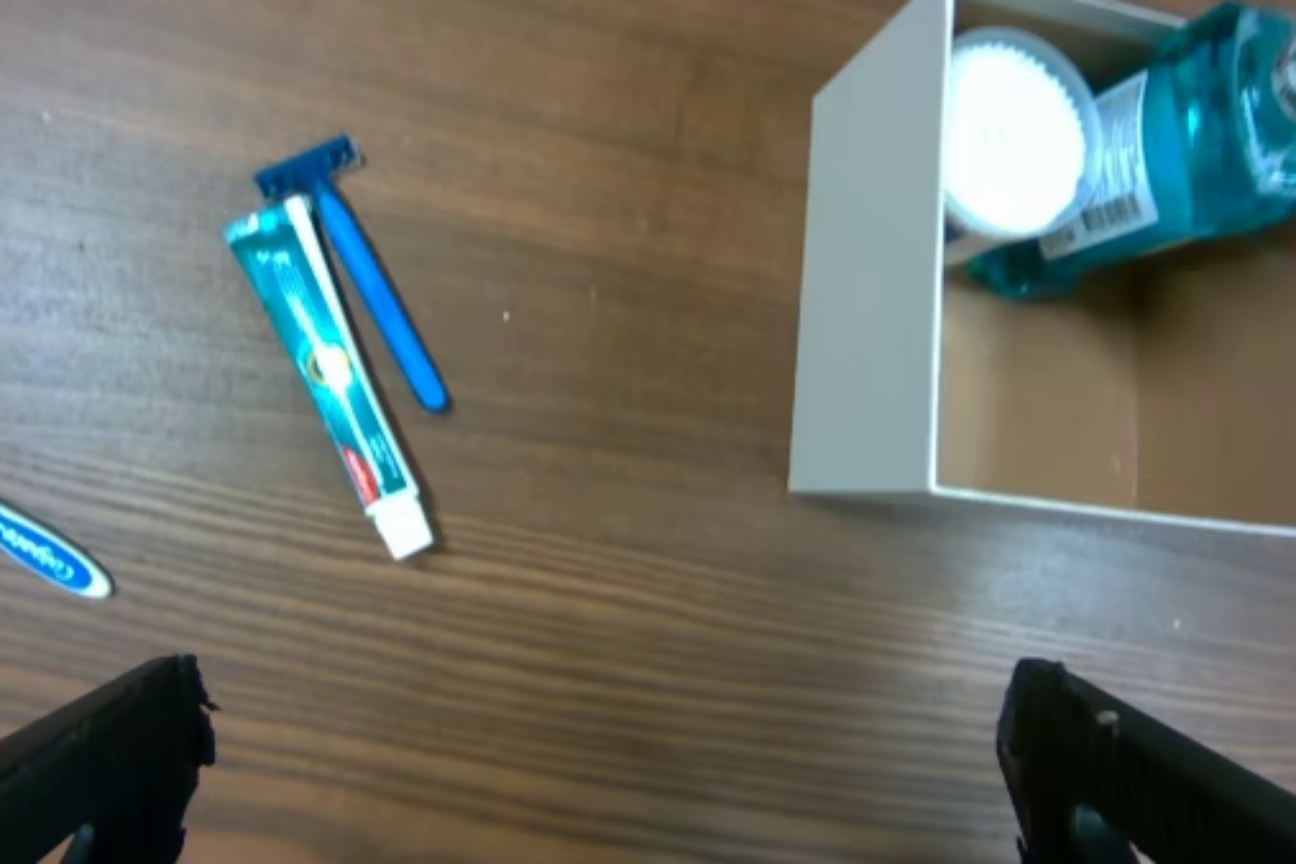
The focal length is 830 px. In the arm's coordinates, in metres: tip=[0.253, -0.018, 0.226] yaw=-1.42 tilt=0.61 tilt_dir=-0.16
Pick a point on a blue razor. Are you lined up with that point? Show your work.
Blue razor: pixel (302, 175)
Spot straight below the gripper: (475, 562)
Error right in the image ≈ -0.071 m
Error up in the image ≈ 0.150 m
Image right, in the arm's axes = (cos(yaw), sin(yaw)) = (cos(-1.42), sin(-1.42)) = (0.150, -0.989)
Image up, in the arm's axes = (-sin(yaw), cos(yaw)) = (0.989, 0.150)
Move = error right × image right + error up × image up = -0.071 × (0.150, -0.989) + 0.150 × (0.989, 0.150) = (0.138, 0.093) m
Target = tip + move = (0.253, -0.018) + (0.138, 0.093) = (0.391, 0.075) m
Distance to move = √(0.138² + 0.093²) = 0.166 m
Lined up (within 0.02 m)? 0.166 ≥ 0.02, so no
